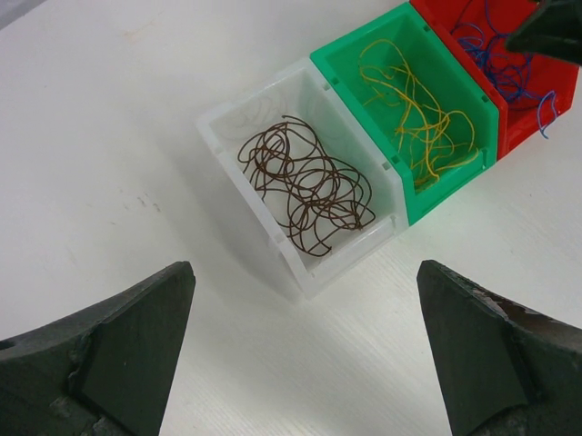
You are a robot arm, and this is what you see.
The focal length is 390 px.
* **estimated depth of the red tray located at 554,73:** 0.414 m
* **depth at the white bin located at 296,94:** 0.382 m
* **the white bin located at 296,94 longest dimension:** 0.180 m
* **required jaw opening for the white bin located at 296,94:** 0.118 m
